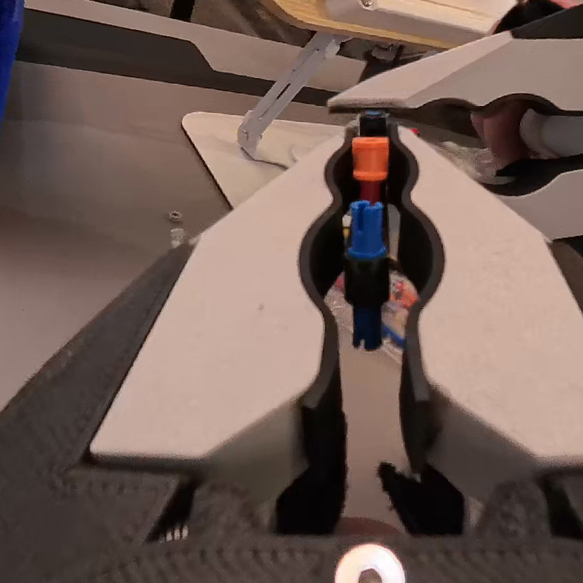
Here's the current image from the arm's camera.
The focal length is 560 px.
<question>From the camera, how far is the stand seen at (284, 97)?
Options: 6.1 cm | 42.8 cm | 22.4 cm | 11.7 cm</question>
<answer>42.8 cm</answer>
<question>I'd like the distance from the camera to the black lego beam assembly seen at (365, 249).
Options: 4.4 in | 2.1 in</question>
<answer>4.4 in</answer>
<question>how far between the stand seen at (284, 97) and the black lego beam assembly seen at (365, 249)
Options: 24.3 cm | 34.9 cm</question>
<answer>34.9 cm</answer>
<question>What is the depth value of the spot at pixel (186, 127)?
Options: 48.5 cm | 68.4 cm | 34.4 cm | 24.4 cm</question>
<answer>48.5 cm</answer>
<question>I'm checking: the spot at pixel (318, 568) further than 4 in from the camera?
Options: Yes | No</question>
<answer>No</answer>
